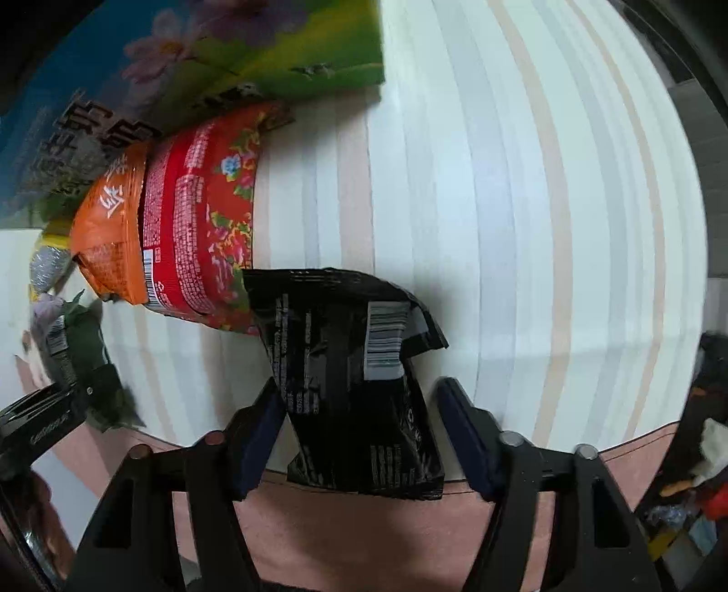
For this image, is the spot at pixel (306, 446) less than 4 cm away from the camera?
No

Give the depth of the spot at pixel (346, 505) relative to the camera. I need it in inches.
5.0 in

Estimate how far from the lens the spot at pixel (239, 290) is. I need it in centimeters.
10.3 cm

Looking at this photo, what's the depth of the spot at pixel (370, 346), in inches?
3.4 in

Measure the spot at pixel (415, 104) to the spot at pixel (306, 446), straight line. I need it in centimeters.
14.0 cm

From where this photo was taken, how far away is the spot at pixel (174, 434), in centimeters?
13.5 cm

